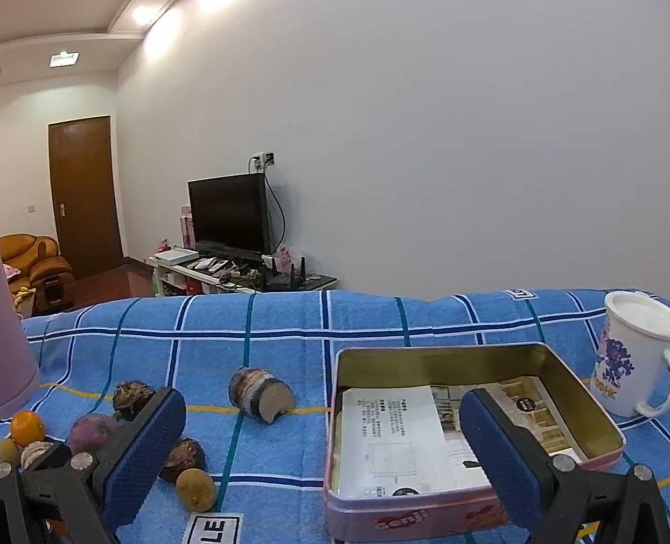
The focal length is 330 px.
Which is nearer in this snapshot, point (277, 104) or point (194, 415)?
point (194, 415)

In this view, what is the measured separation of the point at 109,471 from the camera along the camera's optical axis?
0.054 metres

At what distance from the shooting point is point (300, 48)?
1.445 m

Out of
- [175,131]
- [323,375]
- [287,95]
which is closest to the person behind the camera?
[323,375]

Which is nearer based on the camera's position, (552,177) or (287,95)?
(552,177)

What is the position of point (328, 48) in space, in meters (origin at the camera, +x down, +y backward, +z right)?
(-1.096, -1.353, -0.020)

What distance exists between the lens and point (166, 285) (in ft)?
7.520

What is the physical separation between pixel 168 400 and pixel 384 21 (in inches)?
62.46

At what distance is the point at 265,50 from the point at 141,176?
2171 millimetres

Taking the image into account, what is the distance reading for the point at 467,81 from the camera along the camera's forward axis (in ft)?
3.405

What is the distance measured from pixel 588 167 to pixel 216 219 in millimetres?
1961

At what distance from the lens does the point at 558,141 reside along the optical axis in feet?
2.927

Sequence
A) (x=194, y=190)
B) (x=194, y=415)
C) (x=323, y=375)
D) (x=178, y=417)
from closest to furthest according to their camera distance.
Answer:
1. (x=178, y=417)
2. (x=194, y=415)
3. (x=323, y=375)
4. (x=194, y=190)

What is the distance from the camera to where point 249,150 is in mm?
1857

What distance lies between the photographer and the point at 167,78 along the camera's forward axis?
2.302 metres

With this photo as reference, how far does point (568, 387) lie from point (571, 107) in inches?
42.97

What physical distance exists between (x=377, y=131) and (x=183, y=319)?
125.9 cm

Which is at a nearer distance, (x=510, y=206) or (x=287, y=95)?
(x=510, y=206)

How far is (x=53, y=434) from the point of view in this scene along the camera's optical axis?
193 mm

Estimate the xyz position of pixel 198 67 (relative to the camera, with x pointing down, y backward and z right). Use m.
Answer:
(-1.570, -2.002, -1.000)

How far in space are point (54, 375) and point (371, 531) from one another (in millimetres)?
390

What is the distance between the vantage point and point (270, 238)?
1.825 m

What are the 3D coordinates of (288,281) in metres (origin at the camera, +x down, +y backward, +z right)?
(0.042, -1.515, -0.214)
